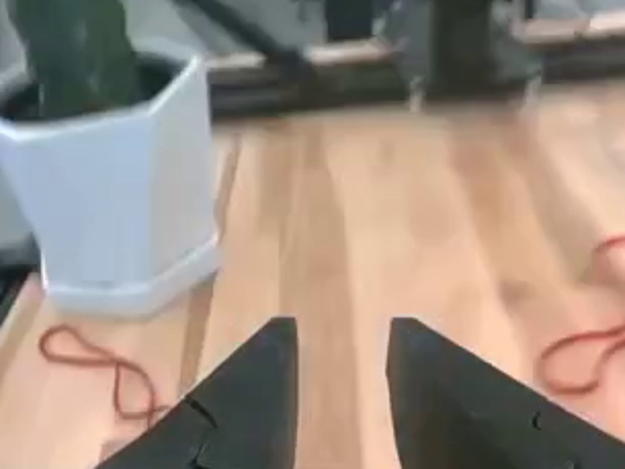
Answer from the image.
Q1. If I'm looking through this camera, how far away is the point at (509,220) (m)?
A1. roughly 0.471 m

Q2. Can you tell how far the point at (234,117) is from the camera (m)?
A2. roughly 0.665 m

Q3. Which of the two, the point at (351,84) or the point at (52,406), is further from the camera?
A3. the point at (351,84)

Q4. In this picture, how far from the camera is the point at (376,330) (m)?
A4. roughly 0.394 m

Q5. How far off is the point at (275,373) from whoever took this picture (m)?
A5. roughly 0.083 m

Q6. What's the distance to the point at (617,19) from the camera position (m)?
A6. roughly 0.730 m

